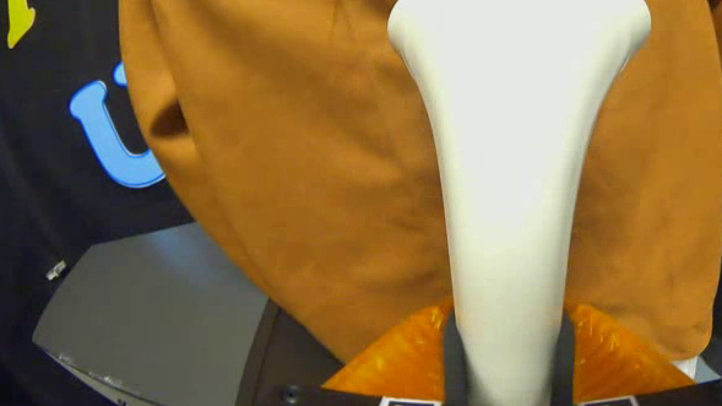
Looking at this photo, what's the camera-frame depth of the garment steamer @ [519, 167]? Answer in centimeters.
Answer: 10.0cm.
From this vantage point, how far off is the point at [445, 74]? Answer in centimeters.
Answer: Approximately 10.5cm.
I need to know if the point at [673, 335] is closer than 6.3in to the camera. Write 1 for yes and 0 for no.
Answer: 0
